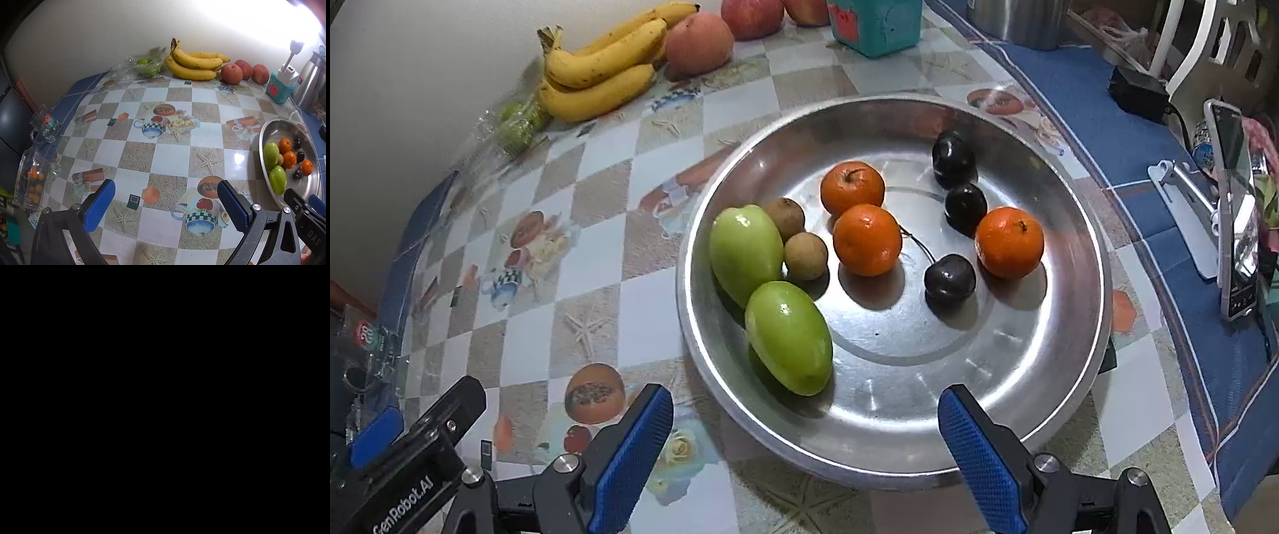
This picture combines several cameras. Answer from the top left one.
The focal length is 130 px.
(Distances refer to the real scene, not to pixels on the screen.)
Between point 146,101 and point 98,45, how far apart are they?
43.8cm

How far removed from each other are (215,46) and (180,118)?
35.0 cm

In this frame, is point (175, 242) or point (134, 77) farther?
point (134, 77)

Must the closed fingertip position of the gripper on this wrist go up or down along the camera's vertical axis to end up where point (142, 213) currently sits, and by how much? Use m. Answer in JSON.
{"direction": "down", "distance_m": 0.079}

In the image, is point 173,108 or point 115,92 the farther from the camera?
point 115,92

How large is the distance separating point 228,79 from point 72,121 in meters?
0.52

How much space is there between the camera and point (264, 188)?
16.9 centimetres

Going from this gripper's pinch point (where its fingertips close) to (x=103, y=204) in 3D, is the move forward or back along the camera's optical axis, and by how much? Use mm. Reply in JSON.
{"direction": "back", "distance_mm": 50}

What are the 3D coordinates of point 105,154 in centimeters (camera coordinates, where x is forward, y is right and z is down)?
(24.8, -12.8, 2.3)

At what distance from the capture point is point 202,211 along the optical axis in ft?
0.56

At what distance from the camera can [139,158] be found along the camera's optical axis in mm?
236

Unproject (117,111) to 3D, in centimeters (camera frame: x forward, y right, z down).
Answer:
(31.4, -12.8, -8.6)

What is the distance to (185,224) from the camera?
0.536ft

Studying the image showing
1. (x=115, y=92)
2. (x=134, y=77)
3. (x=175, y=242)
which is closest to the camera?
(x=175, y=242)

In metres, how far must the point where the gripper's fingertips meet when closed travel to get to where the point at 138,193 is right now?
0.10

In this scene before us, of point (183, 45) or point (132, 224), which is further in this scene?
point (183, 45)

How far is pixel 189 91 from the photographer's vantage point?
0.32m

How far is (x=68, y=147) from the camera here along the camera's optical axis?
0.28m

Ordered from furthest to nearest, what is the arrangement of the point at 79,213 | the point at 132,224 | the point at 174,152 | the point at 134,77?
the point at 134,77
the point at 174,152
the point at 132,224
the point at 79,213

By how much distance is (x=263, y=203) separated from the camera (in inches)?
6.09

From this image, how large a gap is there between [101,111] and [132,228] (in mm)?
313

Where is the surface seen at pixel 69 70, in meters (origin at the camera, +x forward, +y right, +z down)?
(0.479, -0.562, -0.431)

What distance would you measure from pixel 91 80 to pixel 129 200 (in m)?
0.58

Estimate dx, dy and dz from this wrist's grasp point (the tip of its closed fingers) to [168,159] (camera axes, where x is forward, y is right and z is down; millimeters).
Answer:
(97, 6, -5)

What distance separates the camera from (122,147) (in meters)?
0.25

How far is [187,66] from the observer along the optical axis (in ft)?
1.09

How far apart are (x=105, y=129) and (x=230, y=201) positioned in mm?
297
